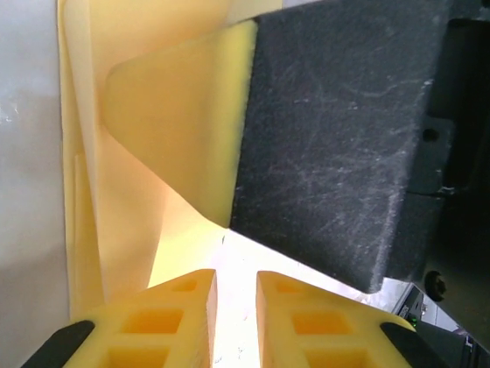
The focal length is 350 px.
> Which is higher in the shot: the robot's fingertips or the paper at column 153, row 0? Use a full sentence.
In the shot, the paper at column 153, row 0 appears higher than the robot's fingertips.
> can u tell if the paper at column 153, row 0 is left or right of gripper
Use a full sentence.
The side of the gripper that the paper at column 153, row 0 is on is the left.
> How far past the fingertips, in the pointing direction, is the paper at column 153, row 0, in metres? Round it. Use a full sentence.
Ignoring sideways offset, the paper at column 153, row 0 is ahead of the fingertips along the gripper's pointing direction by 0.04 m.
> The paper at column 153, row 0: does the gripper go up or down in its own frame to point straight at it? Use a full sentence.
In the gripper frame, the vertical direction toward the paper at column 153, row 0 is up.
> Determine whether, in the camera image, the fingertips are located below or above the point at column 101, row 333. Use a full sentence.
The fingertips appear above the point at column 101, row 333 in the camera image.
